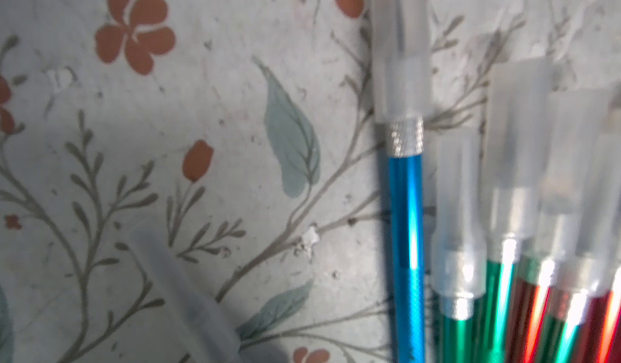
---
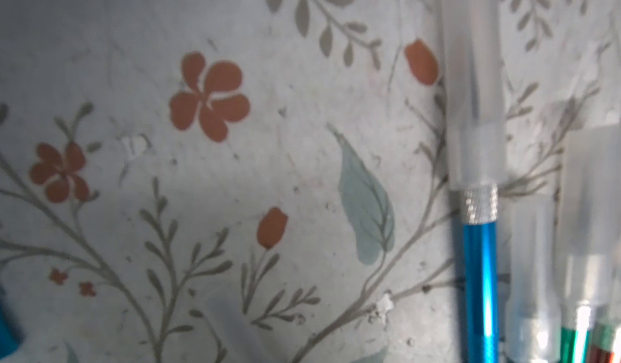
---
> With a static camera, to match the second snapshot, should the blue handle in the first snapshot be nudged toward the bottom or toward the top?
toward the bottom
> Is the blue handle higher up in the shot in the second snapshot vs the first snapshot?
no
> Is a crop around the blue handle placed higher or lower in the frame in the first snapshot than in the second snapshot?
higher
